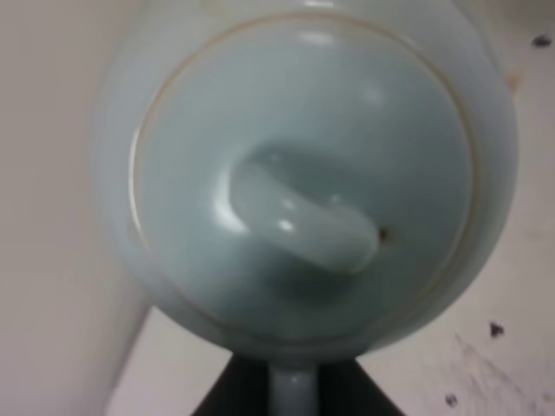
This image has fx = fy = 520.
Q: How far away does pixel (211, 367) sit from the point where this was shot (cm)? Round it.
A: around 51 centimeters
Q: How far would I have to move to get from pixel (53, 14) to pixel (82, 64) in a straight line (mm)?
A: around 42 millimeters
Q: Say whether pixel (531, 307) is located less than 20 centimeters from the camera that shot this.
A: no
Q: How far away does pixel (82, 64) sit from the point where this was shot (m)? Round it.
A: around 0.44 meters
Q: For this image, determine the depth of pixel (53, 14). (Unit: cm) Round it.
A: around 42 centimeters
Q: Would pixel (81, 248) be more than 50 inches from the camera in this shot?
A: no
